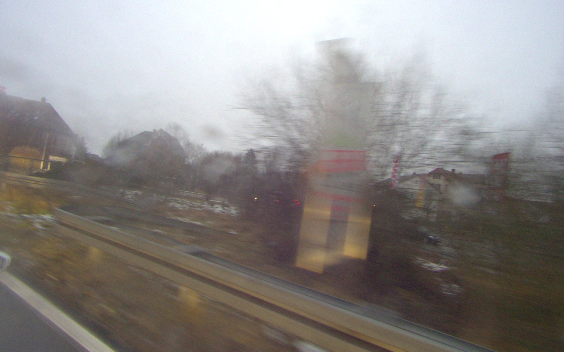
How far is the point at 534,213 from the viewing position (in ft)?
10.1

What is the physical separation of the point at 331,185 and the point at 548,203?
7.60ft

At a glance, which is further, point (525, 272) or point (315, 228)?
point (315, 228)

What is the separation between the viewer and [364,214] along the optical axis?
142 inches

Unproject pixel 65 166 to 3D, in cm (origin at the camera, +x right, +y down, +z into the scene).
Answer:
(-2001, -154, 2662)

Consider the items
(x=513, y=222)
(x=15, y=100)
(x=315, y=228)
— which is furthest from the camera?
(x=15, y=100)

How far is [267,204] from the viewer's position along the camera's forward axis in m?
6.86

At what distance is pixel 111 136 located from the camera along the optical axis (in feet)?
124

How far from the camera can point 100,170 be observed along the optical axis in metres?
14.7

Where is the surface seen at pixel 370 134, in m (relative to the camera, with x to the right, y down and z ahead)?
(1.10, -0.60, 3.65)

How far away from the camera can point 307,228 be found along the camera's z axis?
701 centimetres

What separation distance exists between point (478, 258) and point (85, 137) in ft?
106

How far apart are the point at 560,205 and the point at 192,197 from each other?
1029 inches

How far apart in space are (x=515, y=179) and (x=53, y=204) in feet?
33.3

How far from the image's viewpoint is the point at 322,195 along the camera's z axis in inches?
110

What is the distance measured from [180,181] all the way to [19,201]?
18.1 m

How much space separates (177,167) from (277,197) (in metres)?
20.8

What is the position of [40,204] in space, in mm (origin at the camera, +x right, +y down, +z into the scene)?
(-6525, 541, 7800)

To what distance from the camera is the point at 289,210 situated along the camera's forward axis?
705 centimetres

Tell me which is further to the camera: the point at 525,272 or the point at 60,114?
the point at 60,114

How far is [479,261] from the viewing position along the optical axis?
10.3ft

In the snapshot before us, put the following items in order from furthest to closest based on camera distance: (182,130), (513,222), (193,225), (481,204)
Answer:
(182,130) → (193,225) → (481,204) → (513,222)

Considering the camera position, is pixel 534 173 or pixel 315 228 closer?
pixel 534 173
